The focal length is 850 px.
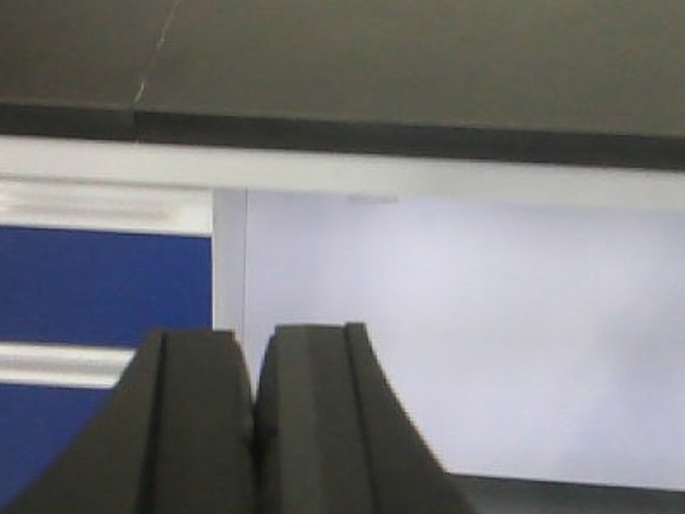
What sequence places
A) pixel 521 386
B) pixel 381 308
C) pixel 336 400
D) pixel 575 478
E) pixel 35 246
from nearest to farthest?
1. pixel 336 400
2. pixel 35 246
3. pixel 381 308
4. pixel 521 386
5. pixel 575 478

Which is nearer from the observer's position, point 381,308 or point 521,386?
point 381,308

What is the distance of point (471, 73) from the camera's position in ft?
1.808

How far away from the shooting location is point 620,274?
98.3 cm

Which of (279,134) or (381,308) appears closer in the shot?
(279,134)

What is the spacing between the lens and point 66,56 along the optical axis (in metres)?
0.542

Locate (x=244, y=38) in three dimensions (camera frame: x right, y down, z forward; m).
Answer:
(-0.066, -0.150, 0.576)

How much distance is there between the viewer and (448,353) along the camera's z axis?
1053mm

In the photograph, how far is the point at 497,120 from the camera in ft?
1.649

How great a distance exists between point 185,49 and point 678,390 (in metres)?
0.781

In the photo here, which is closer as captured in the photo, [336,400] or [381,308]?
[336,400]

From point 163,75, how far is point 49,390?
0.278 meters

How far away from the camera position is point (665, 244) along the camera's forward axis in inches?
37.80

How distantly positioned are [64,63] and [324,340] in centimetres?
47.6

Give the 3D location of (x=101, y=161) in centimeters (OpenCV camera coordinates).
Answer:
(-14.8, -5.8, 51.3)

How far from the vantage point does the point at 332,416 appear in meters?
0.095

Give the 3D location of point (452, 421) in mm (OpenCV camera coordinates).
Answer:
(135, 203, 1121)

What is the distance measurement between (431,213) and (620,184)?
42.9cm

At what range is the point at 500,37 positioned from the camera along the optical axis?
1.977 feet

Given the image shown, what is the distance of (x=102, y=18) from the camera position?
0.591m

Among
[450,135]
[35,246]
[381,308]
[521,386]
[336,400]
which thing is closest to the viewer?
[336,400]

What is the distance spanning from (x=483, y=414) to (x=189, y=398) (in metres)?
1.047

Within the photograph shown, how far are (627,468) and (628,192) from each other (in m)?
0.739
